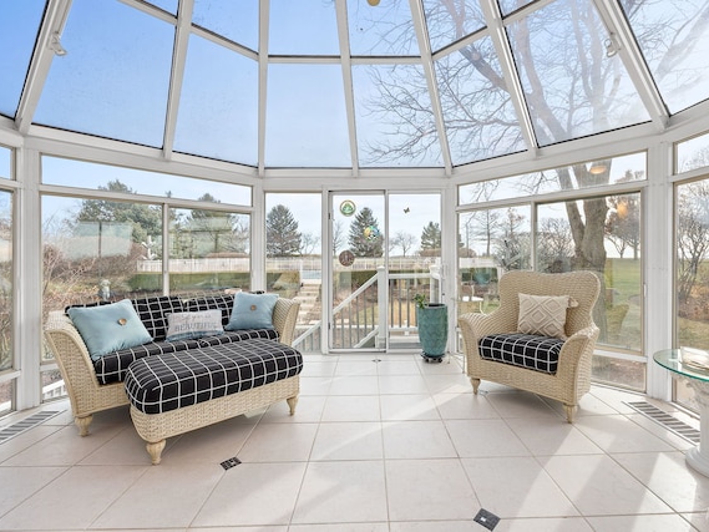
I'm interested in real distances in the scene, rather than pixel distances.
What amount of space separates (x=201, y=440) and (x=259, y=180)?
126 inches

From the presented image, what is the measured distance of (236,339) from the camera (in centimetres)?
338

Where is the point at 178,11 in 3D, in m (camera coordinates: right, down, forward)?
(-1.60, -2.33, 3.19)

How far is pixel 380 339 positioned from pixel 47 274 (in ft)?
12.1

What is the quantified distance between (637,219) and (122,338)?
4861 mm

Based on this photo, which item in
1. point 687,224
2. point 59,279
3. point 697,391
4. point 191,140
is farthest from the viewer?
point 191,140

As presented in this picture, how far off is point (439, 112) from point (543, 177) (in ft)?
4.74

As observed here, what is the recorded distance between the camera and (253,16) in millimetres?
3411

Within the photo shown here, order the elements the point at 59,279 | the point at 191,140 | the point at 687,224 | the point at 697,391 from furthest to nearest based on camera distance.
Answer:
1. the point at 191,140
2. the point at 59,279
3. the point at 687,224
4. the point at 697,391

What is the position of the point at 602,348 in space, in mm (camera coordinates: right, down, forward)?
(2588, 857, 3391)

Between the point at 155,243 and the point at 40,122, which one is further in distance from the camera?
the point at 155,243

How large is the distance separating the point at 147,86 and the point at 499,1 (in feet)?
11.5

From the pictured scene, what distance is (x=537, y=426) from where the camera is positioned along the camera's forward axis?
259 cm

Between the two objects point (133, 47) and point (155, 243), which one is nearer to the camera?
point (133, 47)

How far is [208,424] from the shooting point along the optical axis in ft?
8.07

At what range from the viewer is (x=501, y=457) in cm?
218

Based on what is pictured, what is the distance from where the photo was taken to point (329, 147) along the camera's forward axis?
4457 mm

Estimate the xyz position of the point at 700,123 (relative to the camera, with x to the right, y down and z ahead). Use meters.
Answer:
(2.84, -1.16, 2.62)

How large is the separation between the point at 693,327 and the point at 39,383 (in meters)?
5.84

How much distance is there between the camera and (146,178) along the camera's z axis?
154 inches

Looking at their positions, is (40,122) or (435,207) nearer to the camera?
(40,122)

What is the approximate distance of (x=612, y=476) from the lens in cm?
196

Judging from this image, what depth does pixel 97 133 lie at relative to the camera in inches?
140
